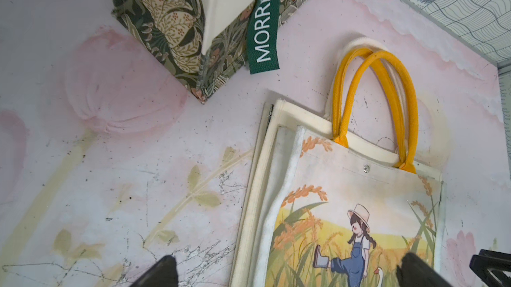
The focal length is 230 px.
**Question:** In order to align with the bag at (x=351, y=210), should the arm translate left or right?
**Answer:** I'd say right.

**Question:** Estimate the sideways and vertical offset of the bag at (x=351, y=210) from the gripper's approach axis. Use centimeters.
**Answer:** It's 8.8cm to the right and 14.2cm down.

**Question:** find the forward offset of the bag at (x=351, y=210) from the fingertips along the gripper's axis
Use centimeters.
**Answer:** About 18.3cm, forward only.

